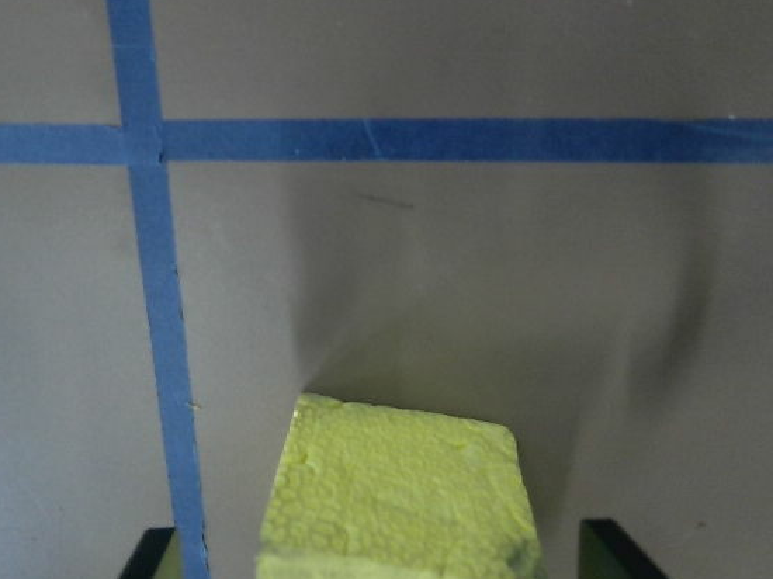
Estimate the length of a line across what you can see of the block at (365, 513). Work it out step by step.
True span ~ 6.0 cm
Opposite edges: (266, 513), (531, 513)
Span in the image = 531 - 266 = 265 px
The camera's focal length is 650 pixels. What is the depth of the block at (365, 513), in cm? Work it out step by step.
Distance from the camera = focal length * true span / span in the image = 650 * 6.0 / 265 = 14.7 cm
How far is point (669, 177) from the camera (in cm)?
14.8
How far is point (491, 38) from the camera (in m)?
0.140
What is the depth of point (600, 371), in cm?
16.9
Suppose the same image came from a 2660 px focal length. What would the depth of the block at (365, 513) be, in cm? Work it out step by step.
Distance from the camera = focal length * true span / span in the image = 2660 * 6.0 / 265 = 60.2 cm
